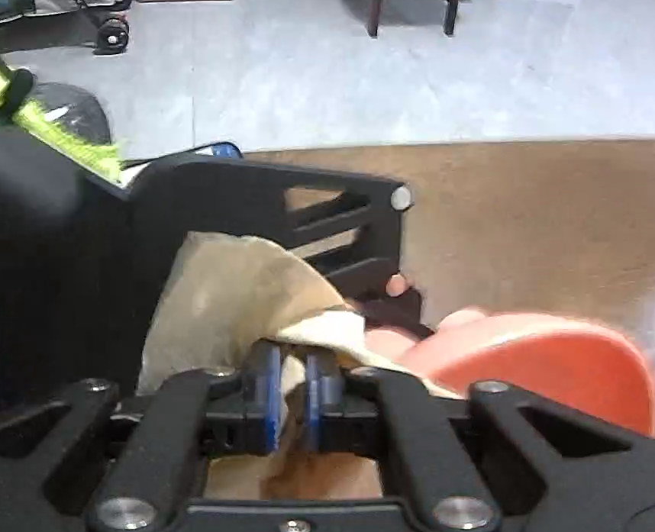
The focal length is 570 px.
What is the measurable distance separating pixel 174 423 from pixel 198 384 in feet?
0.053

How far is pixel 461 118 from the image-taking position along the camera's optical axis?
178.7 centimetres

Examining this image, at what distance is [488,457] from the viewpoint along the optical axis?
3.24 inches

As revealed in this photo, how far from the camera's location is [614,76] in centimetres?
213.2

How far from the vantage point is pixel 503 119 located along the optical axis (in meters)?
1.815

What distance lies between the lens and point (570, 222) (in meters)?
0.442

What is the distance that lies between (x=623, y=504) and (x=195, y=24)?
2351 millimetres

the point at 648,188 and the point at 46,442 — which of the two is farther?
the point at 648,188

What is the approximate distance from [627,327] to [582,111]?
5.933 ft

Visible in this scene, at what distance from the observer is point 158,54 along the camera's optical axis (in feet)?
6.335

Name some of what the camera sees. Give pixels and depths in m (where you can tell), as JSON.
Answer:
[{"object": "cloth", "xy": [233, 296], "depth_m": 0.123}, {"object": "bowl", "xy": [553, 365]}, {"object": "worktop", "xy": [637, 220], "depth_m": 0.452}]

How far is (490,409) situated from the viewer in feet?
0.277

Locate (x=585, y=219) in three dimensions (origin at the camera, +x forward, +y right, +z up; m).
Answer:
(0.445, 0.218, 0.037)

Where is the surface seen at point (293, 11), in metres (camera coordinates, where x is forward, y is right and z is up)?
(2.237, -0.137, 1.074)

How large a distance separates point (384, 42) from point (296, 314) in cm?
217.8

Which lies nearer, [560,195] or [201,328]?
[201,328]

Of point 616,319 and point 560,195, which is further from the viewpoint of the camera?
point 560,195

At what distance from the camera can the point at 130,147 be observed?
1.581m
